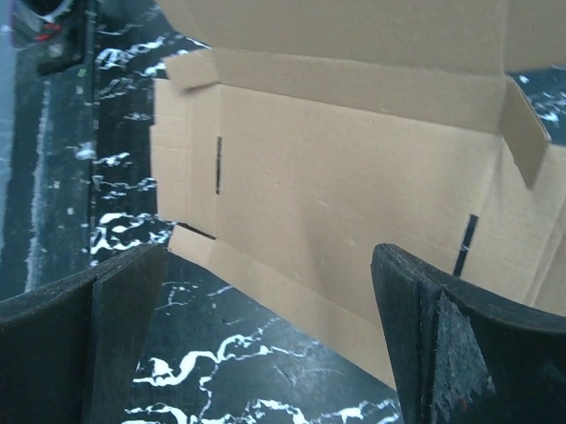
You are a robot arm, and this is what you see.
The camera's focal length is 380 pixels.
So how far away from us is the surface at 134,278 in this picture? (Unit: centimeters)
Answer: Around 12 centimeters.
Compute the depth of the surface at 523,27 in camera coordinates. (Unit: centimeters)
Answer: Around 13 centimeters.
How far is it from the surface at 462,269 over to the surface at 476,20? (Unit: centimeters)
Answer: Around 12 centimeters.
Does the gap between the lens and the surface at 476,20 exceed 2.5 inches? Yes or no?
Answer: Yes.
